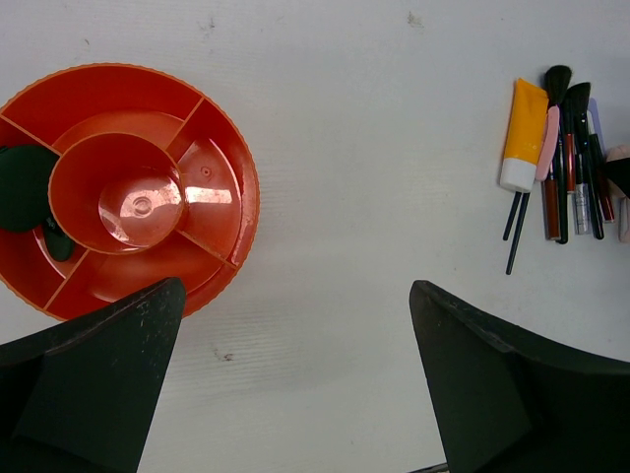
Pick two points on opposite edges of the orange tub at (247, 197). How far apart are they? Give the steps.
True size ~ 10.5 cm
Edges: (48, 192), (259, 192)
Apparent size = 259 - 48 = 211 px
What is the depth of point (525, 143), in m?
0.38
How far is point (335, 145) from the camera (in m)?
0.34
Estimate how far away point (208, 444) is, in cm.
31.3
